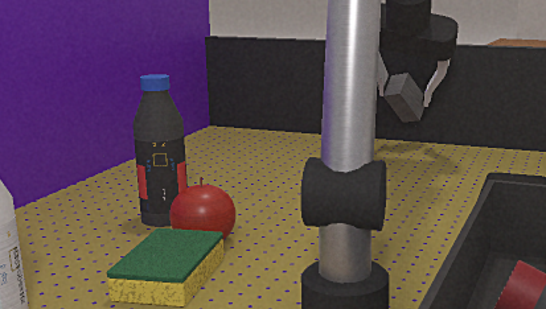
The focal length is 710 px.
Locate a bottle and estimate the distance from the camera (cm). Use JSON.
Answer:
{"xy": [159, 151], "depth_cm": 76.1}

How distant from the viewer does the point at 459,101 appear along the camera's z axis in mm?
1073

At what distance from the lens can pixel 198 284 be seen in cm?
62.3

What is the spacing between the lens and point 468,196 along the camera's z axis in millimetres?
850

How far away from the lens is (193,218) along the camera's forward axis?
0.692 m

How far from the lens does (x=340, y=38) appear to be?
0.534 m

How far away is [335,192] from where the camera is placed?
0.526m

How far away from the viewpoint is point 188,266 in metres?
0.608

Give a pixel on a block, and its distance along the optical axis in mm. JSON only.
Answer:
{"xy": [405, 98], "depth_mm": 1038}

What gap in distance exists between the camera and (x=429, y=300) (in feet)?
1.405
